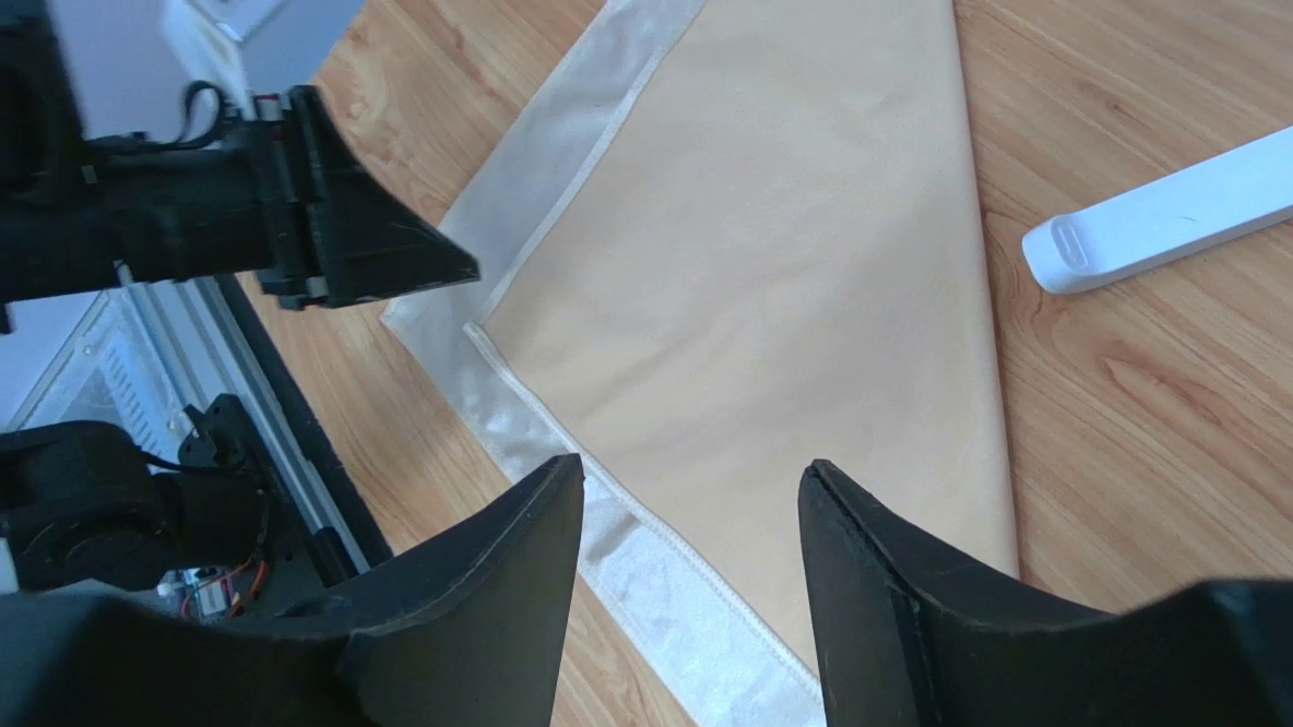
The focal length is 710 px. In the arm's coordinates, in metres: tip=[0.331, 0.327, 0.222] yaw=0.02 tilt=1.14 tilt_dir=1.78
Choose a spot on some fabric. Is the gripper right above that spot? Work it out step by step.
Fabric: pixel (730, 329)
Going straight down, the gripper lands at: (860, 510)
Error right in the picture ≈ -0.061 m
Error up in the picture ≈ 0.095 m
Picture right, in the arm's axes = (cos(yaw), sin(yaw)) = (cos(0.02), sin(0.02)) = (1.000, 0.020)
Picture up, in the arm's axes = (-sin(yaw), cos(yaw)) = (-0.020, 1.000)
Move = error right * picture right + error up * picture up = -0.061 * (1.000, 0.020) + 0.095 * (-0.020, 1.000) = (-0.063, 0.094) m
Target = tip + move = (0.331, 0.327) + (-0.063, 0.094) = (0.268, 0.421) m
Length of the move = sqrt((-0.063)^2 + 0.094^2) = 0.113 m
Lined up (within 0.02 m)? 0.113 >= 0.02, so no
